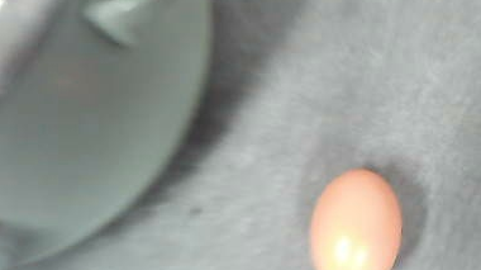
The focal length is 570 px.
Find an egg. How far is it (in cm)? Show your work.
Pixel: (356, 226)
Edge pixels: (309, 233), (400, 233)
Apparent size = 400 - 309 = 91 px
Physical size ≈ 4.2 cm
Depth = focal length × physical size / apparent size = 570 × 4.2 / 91 = 26.3 cm
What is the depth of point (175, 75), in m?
0.27
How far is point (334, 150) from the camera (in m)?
0.31
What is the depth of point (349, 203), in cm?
26.0
